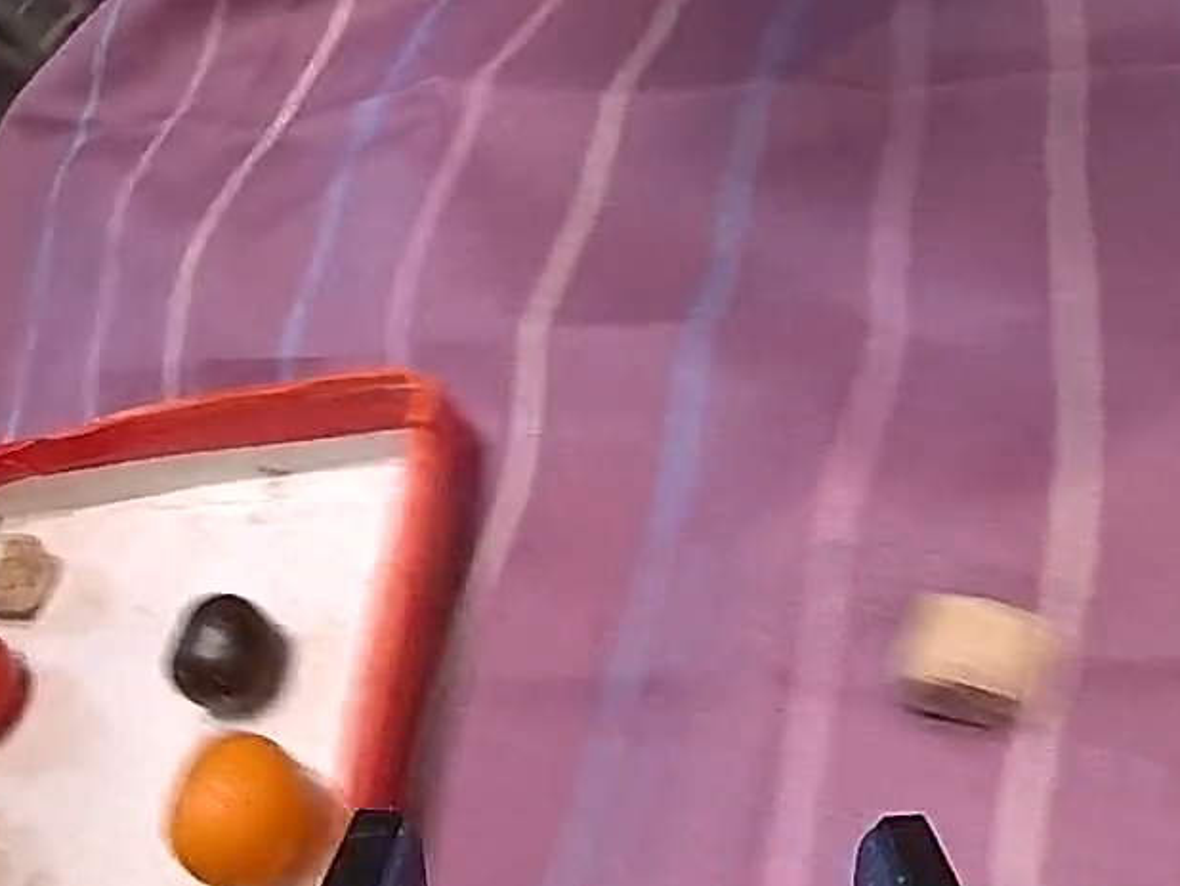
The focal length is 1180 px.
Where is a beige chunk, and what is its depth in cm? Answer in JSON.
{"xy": [972, 663], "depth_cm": 19.1}
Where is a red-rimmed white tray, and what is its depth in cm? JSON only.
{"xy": [304, 499], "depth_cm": 29.9}
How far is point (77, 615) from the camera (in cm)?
31.2
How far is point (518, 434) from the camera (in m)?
0.28
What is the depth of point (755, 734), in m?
0.22
